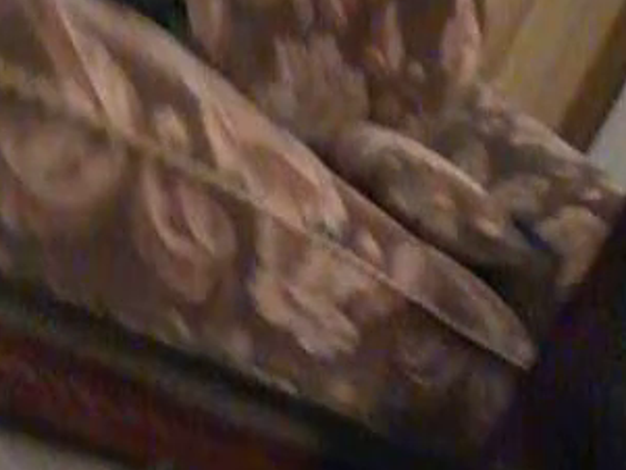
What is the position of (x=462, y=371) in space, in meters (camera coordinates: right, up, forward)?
(0.244, -0.169, 1.114)

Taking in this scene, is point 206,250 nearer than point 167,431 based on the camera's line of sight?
Yes

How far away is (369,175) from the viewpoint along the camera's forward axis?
4.278 ft

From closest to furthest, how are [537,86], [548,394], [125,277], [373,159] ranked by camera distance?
[548,394] → [125,277] → [373,159] → [537,86]

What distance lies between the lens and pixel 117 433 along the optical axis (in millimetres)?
986

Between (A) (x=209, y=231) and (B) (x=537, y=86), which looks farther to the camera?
(B) (x=537, y=86)

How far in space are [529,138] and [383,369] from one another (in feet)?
2.745

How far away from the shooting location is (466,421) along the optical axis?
3.752ft

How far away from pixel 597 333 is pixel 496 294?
0.540 meters

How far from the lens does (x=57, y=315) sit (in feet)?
2.921

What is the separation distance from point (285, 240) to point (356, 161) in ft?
1.602

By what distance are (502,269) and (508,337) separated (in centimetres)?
17.3

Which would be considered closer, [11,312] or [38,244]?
[38,244]

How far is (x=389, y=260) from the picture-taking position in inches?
40.38

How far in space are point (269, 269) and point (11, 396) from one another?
0.376 meters

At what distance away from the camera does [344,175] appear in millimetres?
1358

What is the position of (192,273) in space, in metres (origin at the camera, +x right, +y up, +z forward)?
(-0.154, -0.037, 0.847)

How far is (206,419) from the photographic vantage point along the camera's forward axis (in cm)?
103.6

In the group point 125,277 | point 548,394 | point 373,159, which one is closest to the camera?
point 548,394

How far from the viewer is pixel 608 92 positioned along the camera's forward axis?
3.343 m

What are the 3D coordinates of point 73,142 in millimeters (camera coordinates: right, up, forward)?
(-269, 77, 750)

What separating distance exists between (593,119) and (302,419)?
273.7 cm

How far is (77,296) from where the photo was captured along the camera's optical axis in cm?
79.3
